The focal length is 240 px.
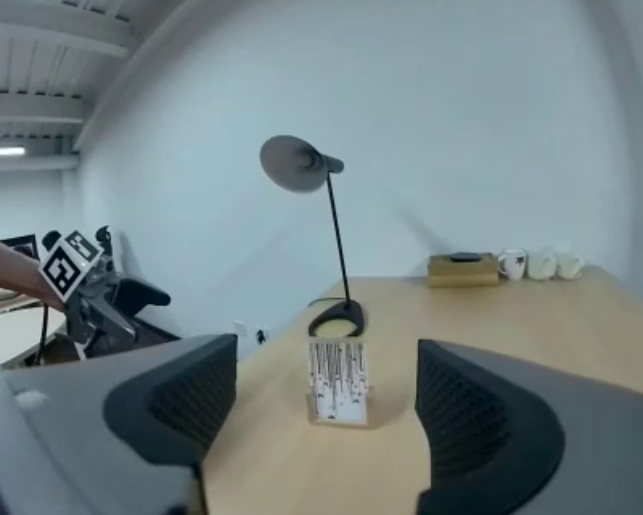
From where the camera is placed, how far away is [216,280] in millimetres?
1524

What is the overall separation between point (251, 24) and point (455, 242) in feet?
4.703

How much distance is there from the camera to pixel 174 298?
6.297ft

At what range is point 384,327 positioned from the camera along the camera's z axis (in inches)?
23.93

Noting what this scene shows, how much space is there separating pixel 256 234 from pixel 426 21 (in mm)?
1208

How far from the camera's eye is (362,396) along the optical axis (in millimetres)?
338

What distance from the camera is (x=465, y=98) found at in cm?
64.3

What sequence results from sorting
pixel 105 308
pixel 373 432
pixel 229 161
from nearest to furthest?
pixel 105 308
pixel 373 432
pixel 229 161

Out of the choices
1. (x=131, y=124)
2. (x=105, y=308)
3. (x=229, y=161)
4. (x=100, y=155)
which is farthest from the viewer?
(x=100, y=155)

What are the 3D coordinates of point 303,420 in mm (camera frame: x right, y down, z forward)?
(-30, 265, 364)

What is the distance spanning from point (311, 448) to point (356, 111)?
992mm

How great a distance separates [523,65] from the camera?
0.510 m

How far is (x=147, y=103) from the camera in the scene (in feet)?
4.914

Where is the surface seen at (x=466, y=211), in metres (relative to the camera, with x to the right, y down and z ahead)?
(0.506, -0.149, 0.760)

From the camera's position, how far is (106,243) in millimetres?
2239

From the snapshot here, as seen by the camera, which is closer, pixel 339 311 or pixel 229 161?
pixel 339 311

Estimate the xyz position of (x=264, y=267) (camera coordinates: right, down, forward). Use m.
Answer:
(-0.301, 0.058, 1.275)

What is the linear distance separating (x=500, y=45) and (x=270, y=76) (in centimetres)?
96.9

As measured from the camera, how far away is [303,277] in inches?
46.10

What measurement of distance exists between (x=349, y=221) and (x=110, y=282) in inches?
32.33

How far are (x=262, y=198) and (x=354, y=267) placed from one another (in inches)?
21.95

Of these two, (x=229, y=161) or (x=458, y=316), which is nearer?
(x=458, y=316)

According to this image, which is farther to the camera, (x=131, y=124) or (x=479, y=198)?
(x=131, y=124)
